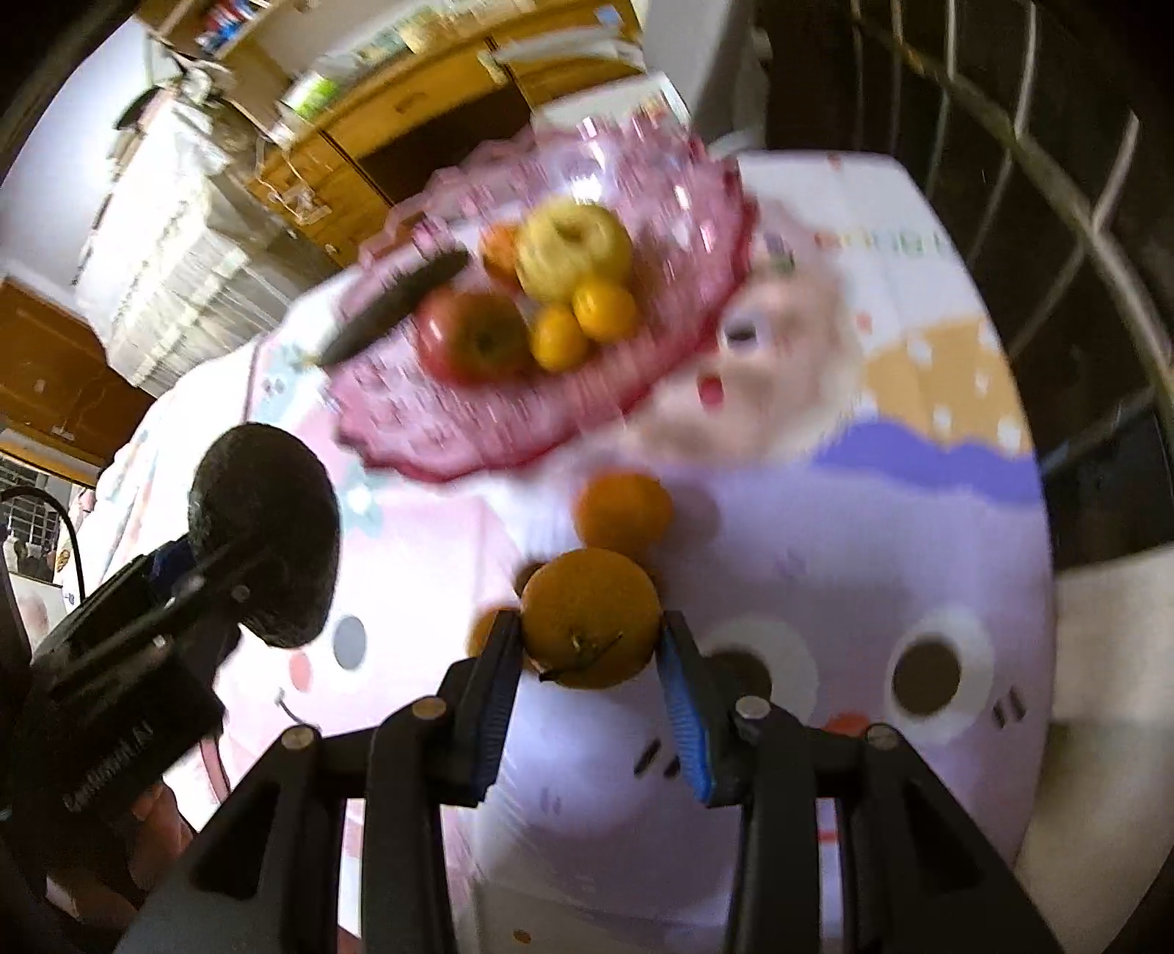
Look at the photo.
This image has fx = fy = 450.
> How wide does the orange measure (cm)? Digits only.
3.6
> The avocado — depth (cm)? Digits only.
9.3
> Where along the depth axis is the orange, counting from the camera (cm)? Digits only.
10.8
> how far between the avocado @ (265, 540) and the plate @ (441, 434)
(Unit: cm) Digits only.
14.5
